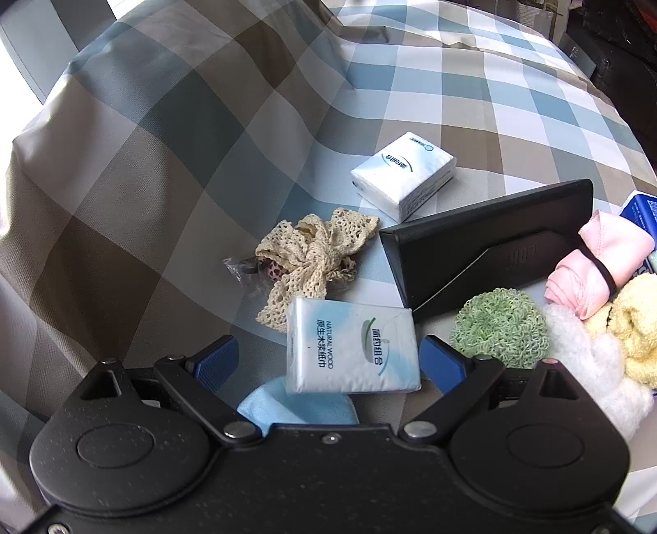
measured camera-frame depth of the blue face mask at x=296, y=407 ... 15.3 cm
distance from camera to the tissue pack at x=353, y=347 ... 15.6 cm
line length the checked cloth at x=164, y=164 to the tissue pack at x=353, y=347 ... 14.7 cm
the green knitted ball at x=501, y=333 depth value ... 13.5 cm
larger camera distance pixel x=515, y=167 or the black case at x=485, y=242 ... pixel x=515, y=167
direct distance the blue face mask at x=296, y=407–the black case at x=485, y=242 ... 14.6 cm
